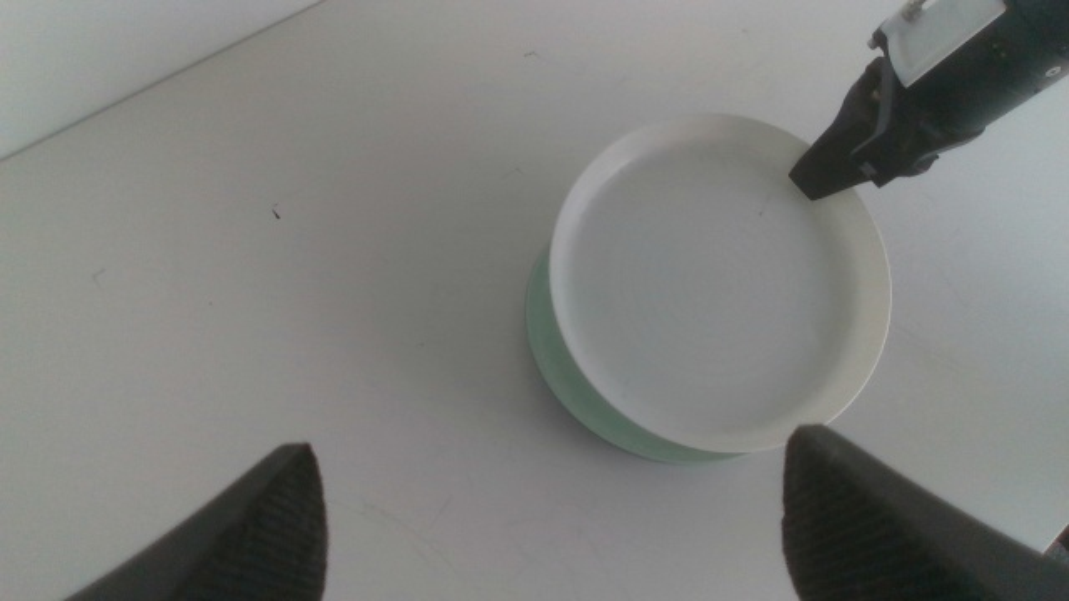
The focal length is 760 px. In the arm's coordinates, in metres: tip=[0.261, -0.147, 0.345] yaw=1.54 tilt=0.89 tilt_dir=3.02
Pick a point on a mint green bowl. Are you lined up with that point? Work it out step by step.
Mint green bowl: at (577, 393)
Going straight down, the gripper lands: below the picture
Gap right in the picture ~ 0.045 m
Gap up in the picture ~ 0.131 m
Picture right, in the arm's axes = (cos(yaw), sin(yaw)) = (cos(1.54), sin(1.54)) = (0.031, 1.000)
Picture up, in the arm's axes = (-sin(yaw), cos(yaw)) = (-1.000, 0.031)
Move = gap right * picture right + gap up * picture up = 0.045 * (0.031, 1.000) + 0.131 * (-1.000, 0.031) = (-0.130, 0.049) m
Goal = tip + move = (0.261, -0.147) + (-0.130, 0.049) = (0.131, -0.098) m
Distance to move = sqrt((-0.130)**2 + 0.049**2) = 0.139 m
Lined up (within 0.02 m)? 0.139 >= 0.02, so no
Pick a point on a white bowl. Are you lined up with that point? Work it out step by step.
White bowl: at (710, 291)
Going straight down, the gripper lands: below the picture
Gap right in the picture ~ 0.116 m
Gap up in the picture ~ 0.176 m
Picture right, in the arm's axes = (cos(yaw), sin(yaw)) = (cos(1.54), sin(1.54)) = (0.031, 1.000)
Picture up, in the arm's axes = (-sin(yaw), cos(yaw)) = (-1.000, 0.031)
Move = gap right * picture right + gap up * picture up = 0.116 * (0.031, 1.000) + 0.176 * (-1.000, 0.031) = (-0.172, 0.121) m
Goal = tip + move = (0.261, -0.147) + (-0.172, 0.121) = (0.089, -0.026) m
Distance to move = sqrt((-0.172)**2 + 0.121**2) = 0.210 m
Lined up (within 0.02 m)? 0.210 >= 0.02, so no
